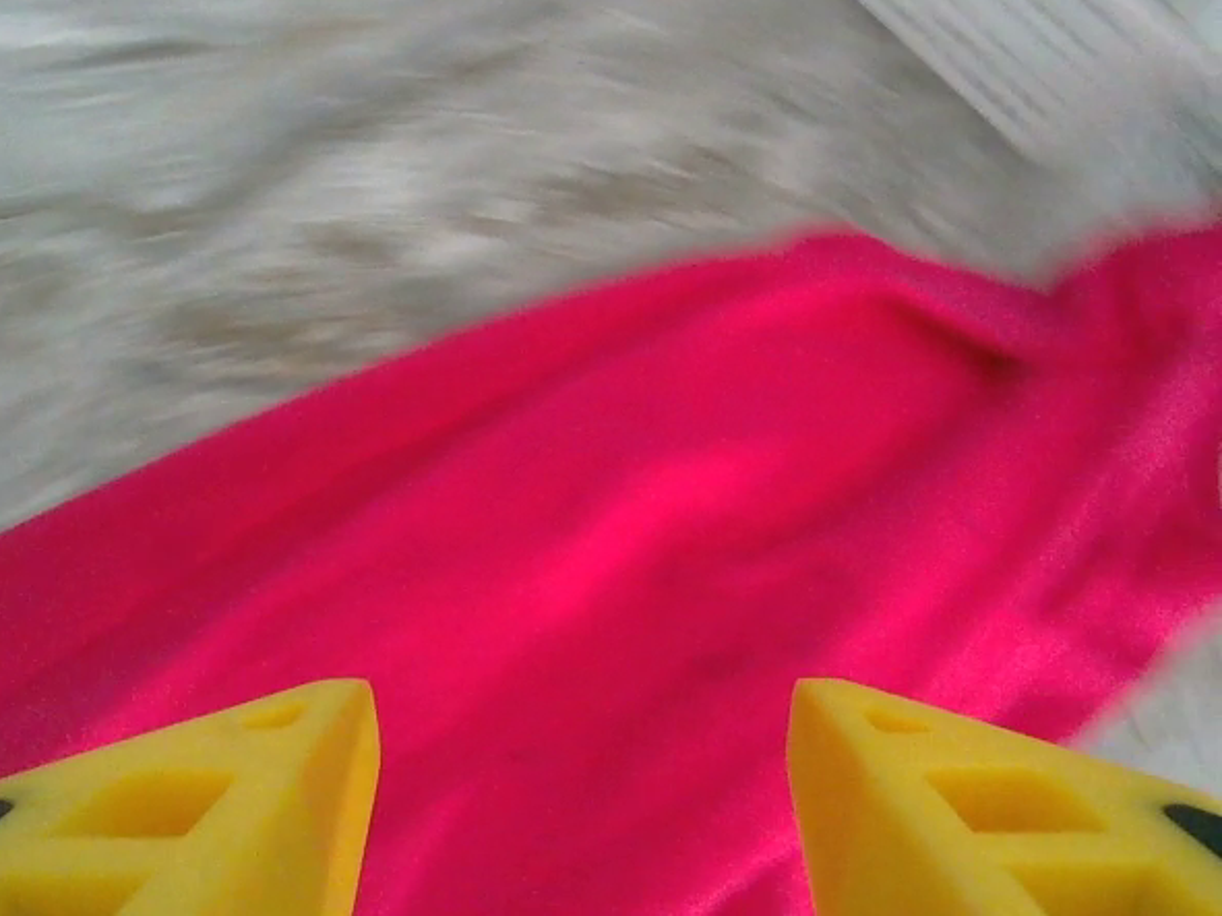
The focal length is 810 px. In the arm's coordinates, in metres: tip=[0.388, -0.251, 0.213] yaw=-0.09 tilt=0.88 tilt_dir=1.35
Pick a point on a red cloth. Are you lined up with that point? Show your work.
Red cloth: at (586, 524)
Where the gripper would land if lowered straight down: (493, 763)
Offset right in the image ≈ 0.028 m
Offset up in the image ≈ 0.076 m
Image right, in the arm's axes = (cos(yaw), sin(yaw)) = (cos(-0.09), sin(-0.09)) = (0.996, -0.090)
Image up, in the arm's axes = (-sin(yaw), cos(yaw)) = (0.090, 0.996)
Move = offset right * image right + offset up * image up = 0.028 * (0.996, -0.090) + 0.076 * (0.090, 0.996) = (0.035, 0.073) m
Goal = tip + move = (0.388, -0.251) + (0.035, 0.073) = (0.423, -0.178) m
Distance to move = sqrt(0.035^2 + 0.073^2) = 0.081 m
Lined up (within 0.02 m)? 0.081 >= 0.02, so no
